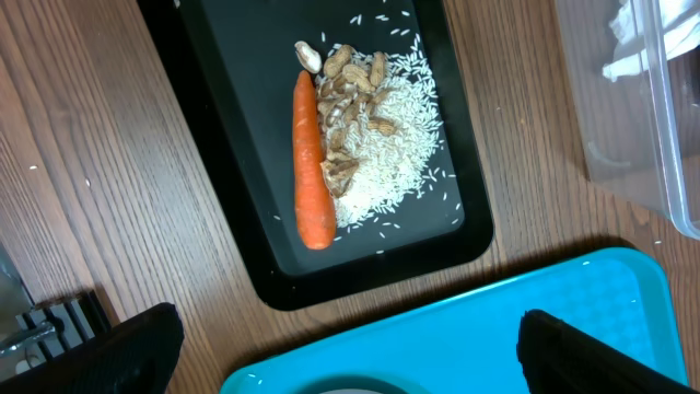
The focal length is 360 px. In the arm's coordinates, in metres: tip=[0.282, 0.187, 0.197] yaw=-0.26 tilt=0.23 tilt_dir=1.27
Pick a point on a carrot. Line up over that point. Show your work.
Carrot: at (314, 208)
Going straight down, the gripper lands at: (348, 190)
Error right in the picture ≈ -0.025 m
Error up in the picture ≈ -0.014 m
Picture right, in the arm's axes = (cos(yaw), sin(yaw)) = (cos(-0.26), sin(-0.26)) = (0.966, -0.257)
Picture up, in the arm's axes = (-sin(yaw), cos(yaw)) = (0.257, 0.966)
Move = error right · picture right + error up · picture up = -0.025 · (0.966, -0.257) + (-0.014) · (0.257, 0.966) = (-0.028, -0.007) m
New position = tip + move = (0.282, 0.187) + (-0.028, -0.007) = (0.254, 0.180) m
Distance to move = √((-0.028)² + (-0.007)²) = 0.029 m
Lined up to begin with (within 0.02 m)? 0.029 ≥ 0.02, so no
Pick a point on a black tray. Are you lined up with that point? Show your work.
Black tray: at (224, 39)
Going straight down, the gripper lands at: (348, 190)
Error right in the picture ≈ -0.094 m
Error up in the picture ≈ 0.109 m
Picture right, in the arm's axes = (cos(yaw), sin(yaw)) = (cos(-0.26), sin(-0.26)) = (0.966, -0.257)
Picture up, in the arm's axes = (-sin(yaw), cos(yaw)) = (0.257, 0.966)
Move = error right · picture right + error up · picture up = -0.094 · (0.966, -0.257) + 0.109 · (0.257, 0.966) = (-0.063, 0.129) m
New position = tip + move = (0.282, 0.187) + (-0.063, 0.129) = (0.219, 0.316) m
Distance to move = √((-0.063)² + 0.129²) = 0.144 m
Lined up (within 0.02 m)? 0.144 ≥ 0.02, so no
